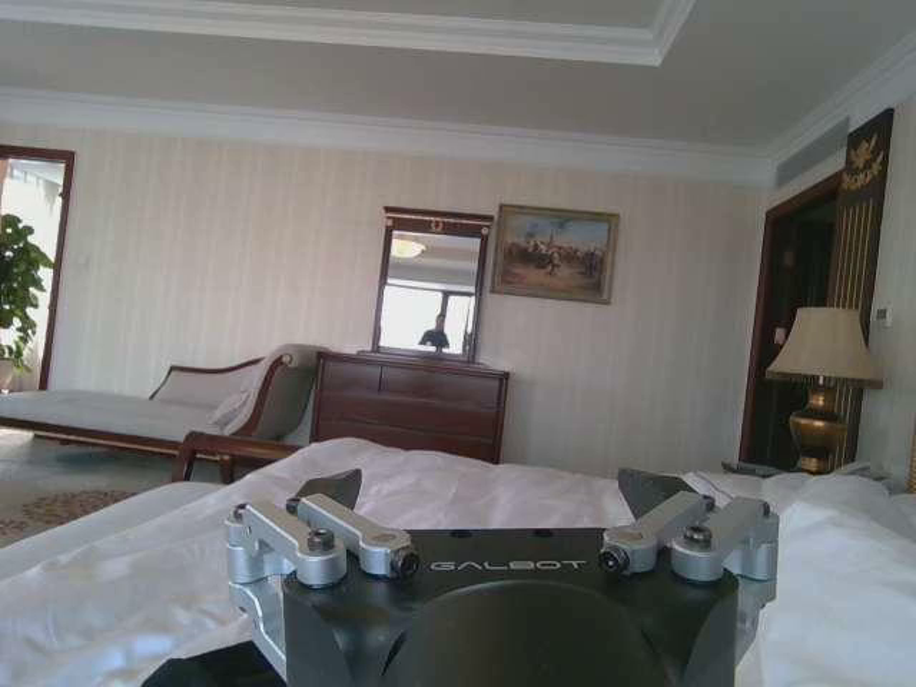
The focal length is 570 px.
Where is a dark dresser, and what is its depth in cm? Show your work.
Pixel: (395, 401)
Opposite edges: (315, 394), (503, 415)
Size in the image = √((503 − 315)² + (415 − 394)²) = 189 px
Physical size ≈ 111.9 cm
Depth = focal length × physical size / size in the image = 570 × 111.9 / 189 = 337.5 cm
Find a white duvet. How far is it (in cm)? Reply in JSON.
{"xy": [135, 600], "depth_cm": 67.0}
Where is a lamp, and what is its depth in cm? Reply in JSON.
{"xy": [825, 349], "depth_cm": 230.1}
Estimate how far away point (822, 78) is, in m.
2.74
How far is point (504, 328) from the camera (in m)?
3.74
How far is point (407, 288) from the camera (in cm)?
375.8
